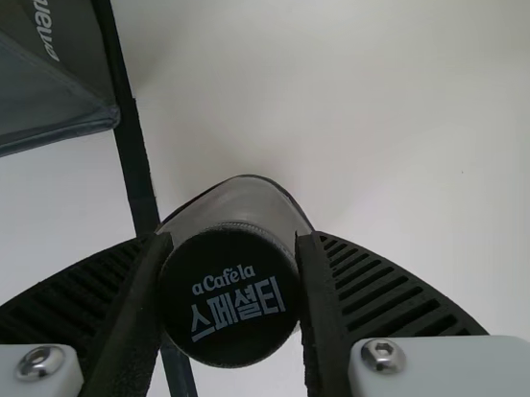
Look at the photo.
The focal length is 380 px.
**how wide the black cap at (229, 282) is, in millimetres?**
36 mm

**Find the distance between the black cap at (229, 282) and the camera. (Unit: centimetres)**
9.8 cm

